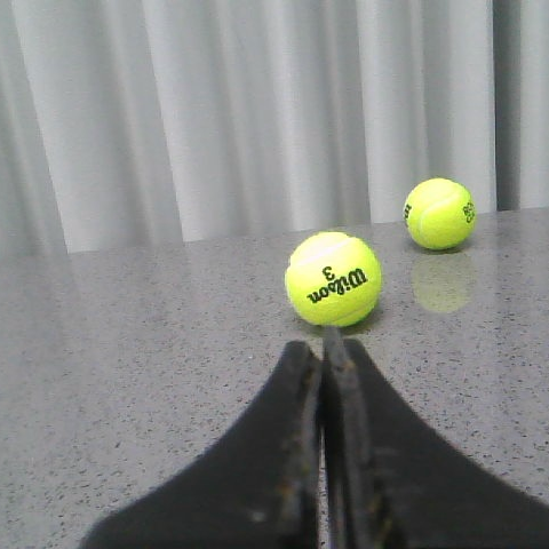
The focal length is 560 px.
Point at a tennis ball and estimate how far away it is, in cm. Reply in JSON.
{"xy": [333, 279], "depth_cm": 36.9}
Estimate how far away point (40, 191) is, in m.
0.676
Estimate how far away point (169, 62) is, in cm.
62.1
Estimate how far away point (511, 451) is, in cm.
25.7
